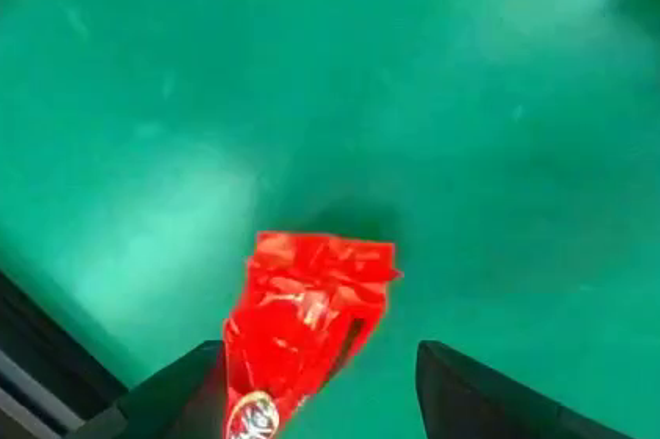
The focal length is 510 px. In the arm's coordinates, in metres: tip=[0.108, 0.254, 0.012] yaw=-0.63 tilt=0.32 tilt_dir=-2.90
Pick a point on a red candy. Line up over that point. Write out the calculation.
Red candy: at (295, 331)
Where the gripper would land: (329, 367)
Offset right in the picture ~ -0.007 m
Offset up in the picture ~ 0.011 m
Picture right, in the arm's axes = (cos(yaw), sin(yaw)) = (cos(-0.63), sin(-0.63)) = (0.808, -0.589)
Picture up, in the arm's axes = (-sin(yaw), cos(yaw)) = (0.589, 0.808)
Move = offset right * picture right + offset up * picture up = -0.007 * (0.808, -0.589) + 0.011 * (0.589, 0.808) = (0.001, 0.013) m
New position = tip + move = (0.108, 0.254) + (0.001, 0.013) = (0.109, 0.267) m
Length of the move = sqrt(0.001**2 + 0.013**2) = 0.013 m
Lined up before the move (within 0.02 m)? 0.013 < 0.02, so yes
